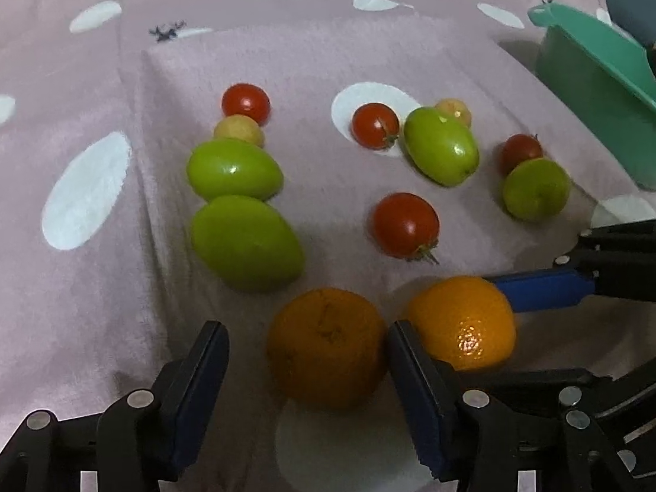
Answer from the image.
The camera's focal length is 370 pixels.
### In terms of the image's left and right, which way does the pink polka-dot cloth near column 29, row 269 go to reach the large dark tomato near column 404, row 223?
right

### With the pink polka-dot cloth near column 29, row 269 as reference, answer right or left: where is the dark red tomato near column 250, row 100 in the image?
right

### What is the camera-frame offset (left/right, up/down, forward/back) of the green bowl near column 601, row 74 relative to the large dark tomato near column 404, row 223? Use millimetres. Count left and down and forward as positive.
[-157, -104, +14]

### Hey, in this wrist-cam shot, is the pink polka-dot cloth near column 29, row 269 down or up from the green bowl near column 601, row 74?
down

